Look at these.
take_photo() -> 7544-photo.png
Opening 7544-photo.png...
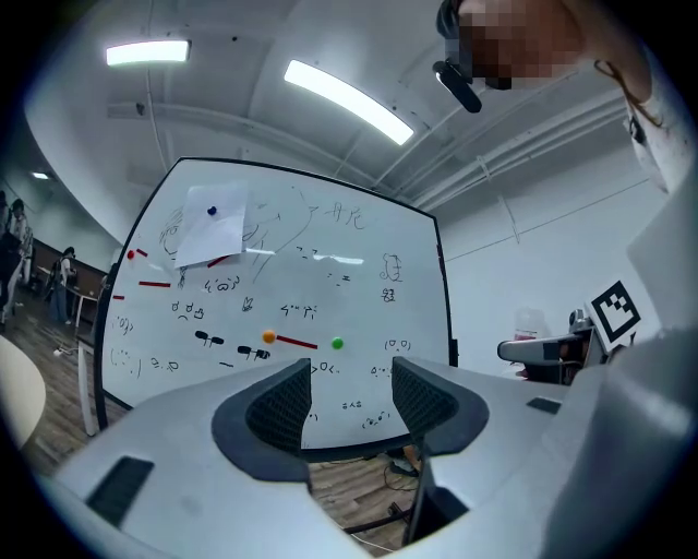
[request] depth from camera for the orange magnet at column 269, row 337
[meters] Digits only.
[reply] 0.37
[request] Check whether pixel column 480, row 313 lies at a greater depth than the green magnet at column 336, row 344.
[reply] Yes
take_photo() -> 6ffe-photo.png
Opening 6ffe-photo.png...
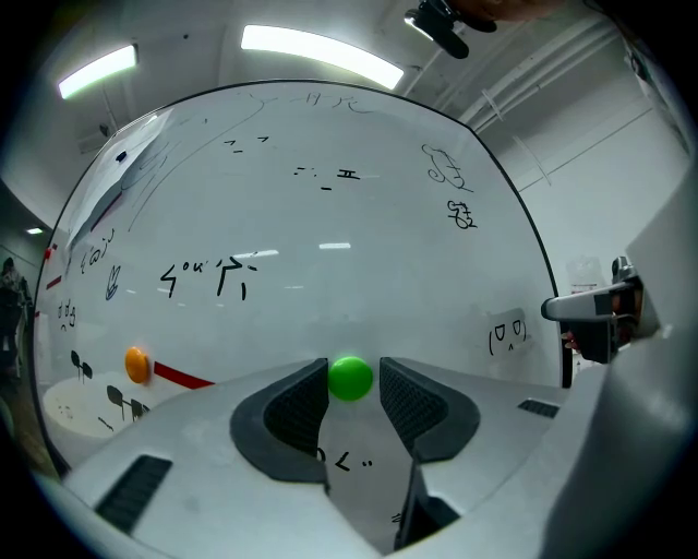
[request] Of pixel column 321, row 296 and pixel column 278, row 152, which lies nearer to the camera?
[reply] pixel column 321, row 296
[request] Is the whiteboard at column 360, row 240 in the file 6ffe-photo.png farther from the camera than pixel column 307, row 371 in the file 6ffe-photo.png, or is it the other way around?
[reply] whiteboard at column 360, row 240 in the file 6ffe-photo.png
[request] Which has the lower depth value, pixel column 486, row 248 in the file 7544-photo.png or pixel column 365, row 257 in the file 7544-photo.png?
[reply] pixel column 365, row 257 in the file 7544-photo.png
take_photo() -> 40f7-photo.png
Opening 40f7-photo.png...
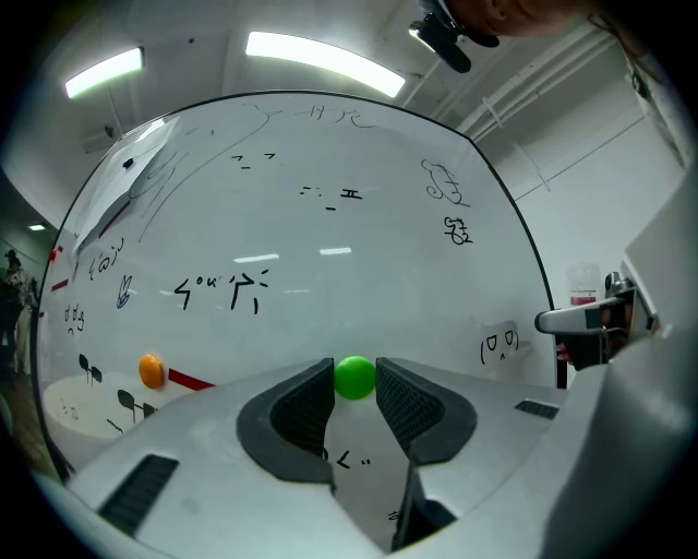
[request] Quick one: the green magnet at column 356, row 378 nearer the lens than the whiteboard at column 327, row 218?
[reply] Yes
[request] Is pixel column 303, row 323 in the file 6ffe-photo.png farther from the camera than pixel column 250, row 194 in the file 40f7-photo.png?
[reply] No
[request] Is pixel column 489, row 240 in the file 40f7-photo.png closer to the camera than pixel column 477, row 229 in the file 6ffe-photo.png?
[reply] No
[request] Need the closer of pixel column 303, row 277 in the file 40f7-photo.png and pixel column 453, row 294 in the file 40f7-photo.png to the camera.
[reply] pixel column 303, row 277 in the file 40f7-photo.png
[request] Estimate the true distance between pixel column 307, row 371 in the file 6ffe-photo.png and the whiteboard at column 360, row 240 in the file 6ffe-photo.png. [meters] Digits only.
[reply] 0.10
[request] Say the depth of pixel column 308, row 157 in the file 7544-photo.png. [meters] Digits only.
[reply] 2.08
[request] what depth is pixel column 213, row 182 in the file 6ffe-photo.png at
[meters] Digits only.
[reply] 0.12
